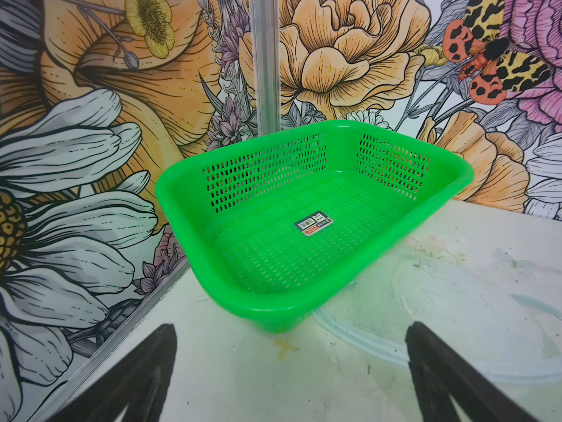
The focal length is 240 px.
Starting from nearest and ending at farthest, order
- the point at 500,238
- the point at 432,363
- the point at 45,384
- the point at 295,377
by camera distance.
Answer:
the point at 432,363
the point at 295,377
the point at 45,384
the point at 500,238

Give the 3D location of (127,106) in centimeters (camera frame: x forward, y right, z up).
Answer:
(25.3, -16.0, 10.3)

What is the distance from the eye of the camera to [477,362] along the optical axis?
0.215 metres

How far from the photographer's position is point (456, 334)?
9.28 inches

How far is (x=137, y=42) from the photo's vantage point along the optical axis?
247 mm

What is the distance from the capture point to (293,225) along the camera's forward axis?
36.3 cm

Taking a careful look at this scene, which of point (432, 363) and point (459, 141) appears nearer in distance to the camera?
point (432, 363)

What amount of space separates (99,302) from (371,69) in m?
0.500

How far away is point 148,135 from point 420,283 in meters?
0.364

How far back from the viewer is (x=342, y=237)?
34.0 centimetres

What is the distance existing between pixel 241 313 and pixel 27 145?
8.14 inches

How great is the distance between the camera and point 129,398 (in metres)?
0.074

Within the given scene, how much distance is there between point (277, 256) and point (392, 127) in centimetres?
31.7

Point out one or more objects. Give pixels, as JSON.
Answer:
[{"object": "green mesh basket", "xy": [167, 183]}]

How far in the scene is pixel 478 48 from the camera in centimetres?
32.9

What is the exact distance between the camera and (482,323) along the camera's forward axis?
0.243m

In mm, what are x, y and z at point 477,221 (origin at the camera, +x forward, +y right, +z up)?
(367, 318, -15)
